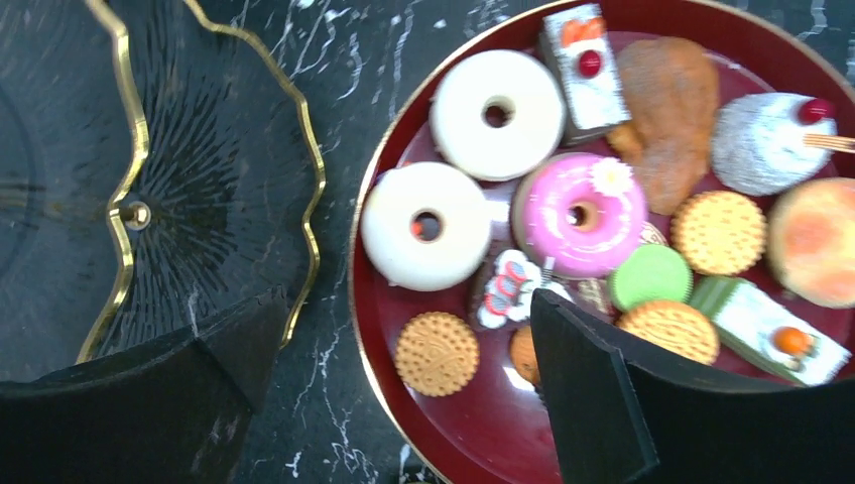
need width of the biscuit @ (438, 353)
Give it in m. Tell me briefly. The biscuit @ (438, 353) measures 0.048 meters across.
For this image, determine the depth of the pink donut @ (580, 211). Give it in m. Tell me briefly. From the viewpoint of this photo, the pink donut @ (580, 211) is 0.243 meters away.
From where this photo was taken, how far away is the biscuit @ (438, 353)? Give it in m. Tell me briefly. The distance between the lens and the biscuit @ (438, 353) is 0.249 meters.
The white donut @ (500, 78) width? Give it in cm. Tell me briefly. Width-wise, the white donut @ (500, 78) comes in at 6.9 centimeters.
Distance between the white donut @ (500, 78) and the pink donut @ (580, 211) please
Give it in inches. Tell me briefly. The estimated distance from the pink donut @ (580, 211) to the white donut @ (500, 78) is 3.3 inches.
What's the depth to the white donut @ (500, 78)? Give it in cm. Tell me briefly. The z-distance from the camera to the white donut @ (500, 78) is 22.8 centimeters.
